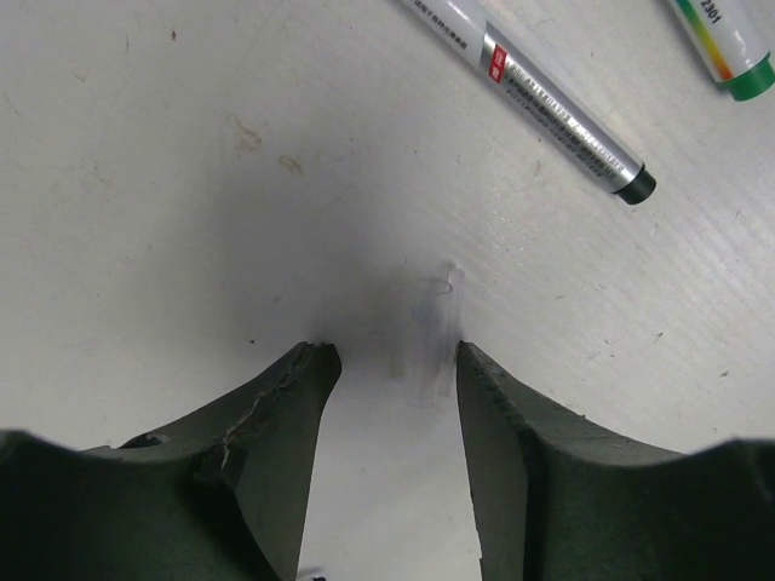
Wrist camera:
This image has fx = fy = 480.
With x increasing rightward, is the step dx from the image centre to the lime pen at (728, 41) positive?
yes
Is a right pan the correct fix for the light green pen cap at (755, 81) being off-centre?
yes
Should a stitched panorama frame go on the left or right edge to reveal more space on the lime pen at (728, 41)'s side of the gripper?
right
